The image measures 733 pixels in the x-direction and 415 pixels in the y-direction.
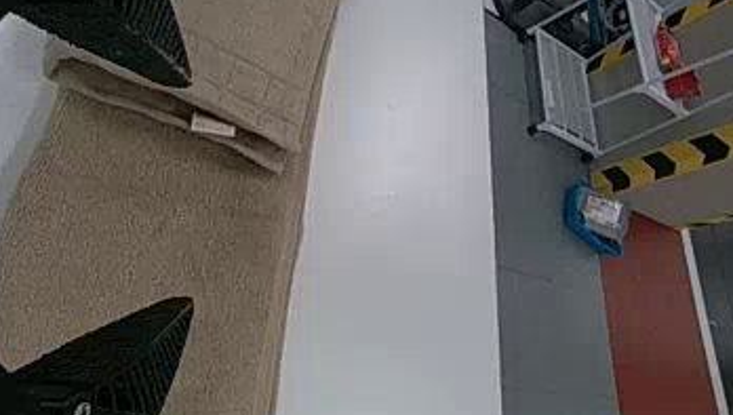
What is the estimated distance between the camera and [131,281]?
26.0 centimetres

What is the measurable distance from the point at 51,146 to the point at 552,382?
5.646ft

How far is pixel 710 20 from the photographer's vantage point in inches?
73.34

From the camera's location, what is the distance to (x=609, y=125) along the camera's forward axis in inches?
83.30

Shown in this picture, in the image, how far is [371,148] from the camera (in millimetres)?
395

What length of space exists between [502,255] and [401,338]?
1397 mm

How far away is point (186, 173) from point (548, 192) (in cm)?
188.0

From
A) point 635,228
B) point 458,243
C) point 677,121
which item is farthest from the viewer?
point 635,228

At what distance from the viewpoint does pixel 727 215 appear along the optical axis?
7.488 feet

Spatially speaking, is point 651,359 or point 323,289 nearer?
point 323,289

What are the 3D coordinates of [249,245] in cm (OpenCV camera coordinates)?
(-7.6, 2.4, 30.0)

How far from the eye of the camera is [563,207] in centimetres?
198.2

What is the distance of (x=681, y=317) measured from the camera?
228.4 centimetres

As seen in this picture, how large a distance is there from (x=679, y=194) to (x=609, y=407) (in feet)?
3.407

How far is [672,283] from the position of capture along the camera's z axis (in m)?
2.338

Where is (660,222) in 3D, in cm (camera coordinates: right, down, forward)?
(158.2, 7.8, 244.0)

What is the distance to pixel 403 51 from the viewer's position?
1.482 ft

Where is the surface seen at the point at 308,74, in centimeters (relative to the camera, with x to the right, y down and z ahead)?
(-4.6, -10.6, 36.0)

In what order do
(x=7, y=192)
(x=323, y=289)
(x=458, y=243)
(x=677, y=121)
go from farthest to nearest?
1. (x=677, y=121)
2. (x=458, y=243)
3. (x=323, y=289)
4. (x=7, y=192)

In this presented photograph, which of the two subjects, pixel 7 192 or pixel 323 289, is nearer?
pixel 7 192

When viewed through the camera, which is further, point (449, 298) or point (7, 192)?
point (449, 298)

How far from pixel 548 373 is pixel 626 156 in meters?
1.041

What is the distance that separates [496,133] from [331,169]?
161.1 cm
